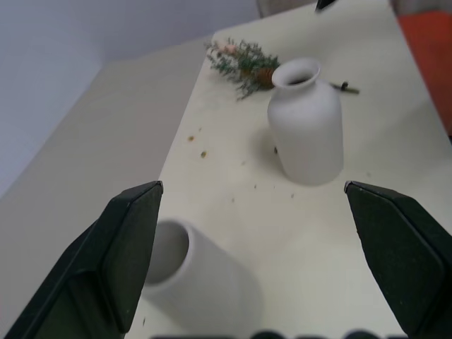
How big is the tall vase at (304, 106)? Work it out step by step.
Actual size ≈ 13.8 cm
Endpoints: (302, 58), (308, 185)
Apparent size = √((308 − 302)² + (185 − 58)²) = 127 px
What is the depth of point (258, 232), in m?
0.311
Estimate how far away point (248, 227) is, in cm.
31.8
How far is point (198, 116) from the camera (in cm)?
48.7
